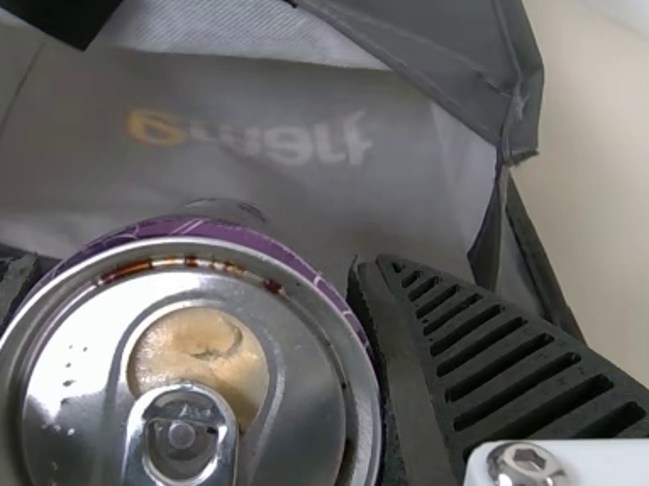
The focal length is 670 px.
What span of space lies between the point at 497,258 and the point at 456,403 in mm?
149

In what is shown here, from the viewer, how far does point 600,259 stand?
36.5 cm

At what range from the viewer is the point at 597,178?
0.39 m

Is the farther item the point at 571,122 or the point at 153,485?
the point at 571,122

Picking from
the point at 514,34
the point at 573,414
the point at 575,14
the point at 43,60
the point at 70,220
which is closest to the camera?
the point at 573,414

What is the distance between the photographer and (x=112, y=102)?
0.41 metres

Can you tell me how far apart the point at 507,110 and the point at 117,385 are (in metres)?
0.14

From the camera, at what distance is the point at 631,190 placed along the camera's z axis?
1.270ft

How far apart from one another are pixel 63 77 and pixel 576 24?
33.9 centimetres

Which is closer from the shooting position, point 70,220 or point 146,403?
point 146,403

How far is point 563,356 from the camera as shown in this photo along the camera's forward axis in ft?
0.29

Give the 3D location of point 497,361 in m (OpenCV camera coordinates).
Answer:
(0.022, 0.015, 0.090)

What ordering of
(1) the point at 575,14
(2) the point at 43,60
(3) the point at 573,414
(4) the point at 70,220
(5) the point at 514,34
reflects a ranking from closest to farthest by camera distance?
(3) the point at 573,414 < (5) the point at 514,34 < (4) the point at 70,220 < (2) the point at 43,60 < (1) the point at 575,14

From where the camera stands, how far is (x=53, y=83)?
39.9cm

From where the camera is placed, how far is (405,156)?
40.3 cm

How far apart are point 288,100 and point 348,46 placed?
21.2 centimetres

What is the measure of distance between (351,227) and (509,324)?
11.14 inches

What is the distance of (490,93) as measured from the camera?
190mm

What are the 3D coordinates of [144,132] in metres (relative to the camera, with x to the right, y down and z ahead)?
(-0.113, -0.069, 0.408)

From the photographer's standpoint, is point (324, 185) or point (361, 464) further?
point (324, 185)

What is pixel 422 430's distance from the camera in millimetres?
80

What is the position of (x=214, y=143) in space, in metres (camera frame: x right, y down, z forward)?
(-0.070, -0.063, 0.414)
